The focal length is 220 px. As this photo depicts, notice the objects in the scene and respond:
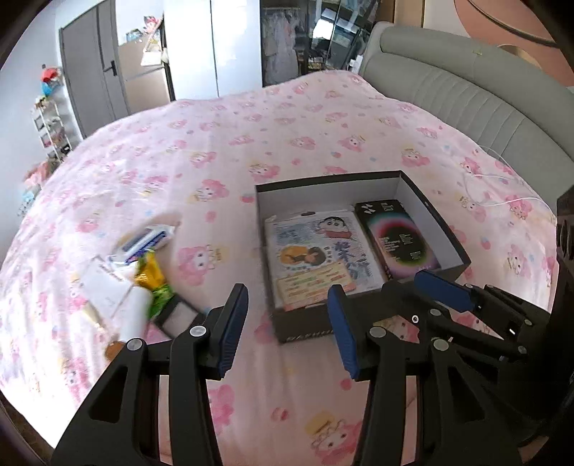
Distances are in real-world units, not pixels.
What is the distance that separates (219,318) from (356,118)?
792 millimetres

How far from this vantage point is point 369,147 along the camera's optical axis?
0.581 m

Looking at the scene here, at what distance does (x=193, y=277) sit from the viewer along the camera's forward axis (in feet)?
1.166

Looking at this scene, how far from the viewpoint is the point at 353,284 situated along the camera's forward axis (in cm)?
31.1

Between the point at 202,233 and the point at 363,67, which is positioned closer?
the point at 202,233

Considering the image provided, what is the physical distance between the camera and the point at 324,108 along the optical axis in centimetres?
80.8

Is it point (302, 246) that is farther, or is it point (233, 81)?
point (233, 81)

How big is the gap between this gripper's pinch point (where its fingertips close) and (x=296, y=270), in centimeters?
20.9

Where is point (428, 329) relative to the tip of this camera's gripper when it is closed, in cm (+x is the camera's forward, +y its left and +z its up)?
(-4.2, -7.3, -1.4)

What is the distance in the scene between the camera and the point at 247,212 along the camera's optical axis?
0.463 m

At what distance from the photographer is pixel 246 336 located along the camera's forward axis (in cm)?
29.8

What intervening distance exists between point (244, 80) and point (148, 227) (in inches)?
67.46

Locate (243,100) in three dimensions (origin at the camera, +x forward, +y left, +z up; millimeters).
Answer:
(960, 216, 675)

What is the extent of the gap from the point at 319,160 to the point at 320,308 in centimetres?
47.1

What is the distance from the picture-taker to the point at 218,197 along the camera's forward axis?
1.603 feet

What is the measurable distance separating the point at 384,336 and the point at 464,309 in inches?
4.05

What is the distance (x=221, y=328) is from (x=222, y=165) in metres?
0.569

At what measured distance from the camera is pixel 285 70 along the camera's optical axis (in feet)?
5.032

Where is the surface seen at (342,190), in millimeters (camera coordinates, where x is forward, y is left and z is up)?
(409, -107, 84)

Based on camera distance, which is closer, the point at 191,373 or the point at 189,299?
the point at 191,373

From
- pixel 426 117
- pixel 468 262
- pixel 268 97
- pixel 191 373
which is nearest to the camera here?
pixel 191 373

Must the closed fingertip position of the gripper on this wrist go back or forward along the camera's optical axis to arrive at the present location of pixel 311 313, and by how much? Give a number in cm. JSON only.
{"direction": "forward", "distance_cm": 10.3}

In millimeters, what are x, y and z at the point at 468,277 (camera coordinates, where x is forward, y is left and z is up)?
(290, -326, -77)

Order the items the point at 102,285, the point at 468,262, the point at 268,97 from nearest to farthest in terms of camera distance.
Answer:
the point at 468,262, the point at 102,285, the point at 268,97

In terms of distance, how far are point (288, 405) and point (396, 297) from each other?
228mm

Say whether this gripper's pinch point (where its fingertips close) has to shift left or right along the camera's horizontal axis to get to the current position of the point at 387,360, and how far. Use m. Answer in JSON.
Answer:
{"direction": "right", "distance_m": 0.035}

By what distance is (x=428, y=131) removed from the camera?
600 millimetres
